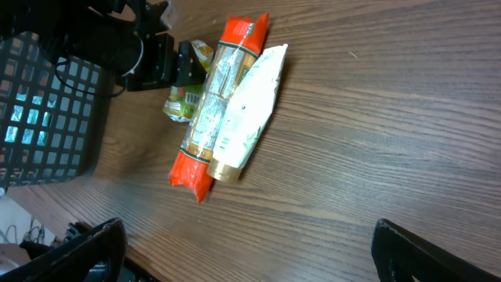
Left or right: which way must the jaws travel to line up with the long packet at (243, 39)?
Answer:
Left
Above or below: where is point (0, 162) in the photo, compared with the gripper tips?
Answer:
Above
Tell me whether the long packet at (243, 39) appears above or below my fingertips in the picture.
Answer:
Above
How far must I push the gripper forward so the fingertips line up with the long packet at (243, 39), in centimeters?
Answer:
34.2 cm
